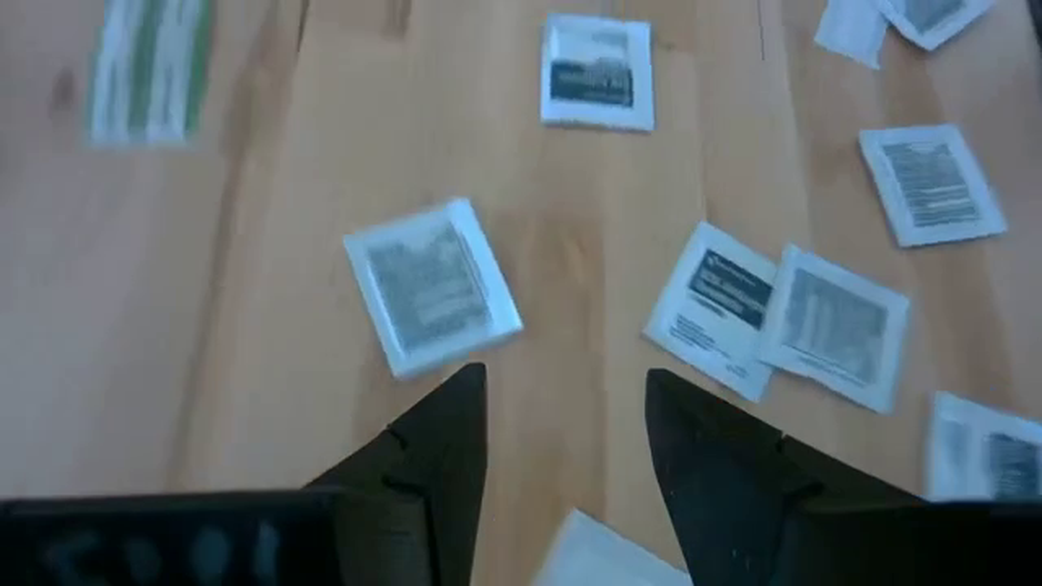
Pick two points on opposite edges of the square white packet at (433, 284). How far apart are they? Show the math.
True size ≈ 5.0 cm
Edge pixels: (368, 310), (495, 261)
Apparent size = √((495 − 368)² + (310 − 261)²) = 136 px
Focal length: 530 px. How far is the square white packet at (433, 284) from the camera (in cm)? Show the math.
Depth = focal length × true size ÷ apparent size = 530 × 5.0 ÷ 136 = 19.5 cm
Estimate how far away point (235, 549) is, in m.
0.036
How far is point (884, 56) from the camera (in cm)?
25.4
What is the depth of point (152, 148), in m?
0.200
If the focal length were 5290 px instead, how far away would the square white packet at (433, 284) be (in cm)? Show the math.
Depth = focal length × true size ÷ apparent size = 5290 × 5.0 ÷ 136 = 194.5 cm
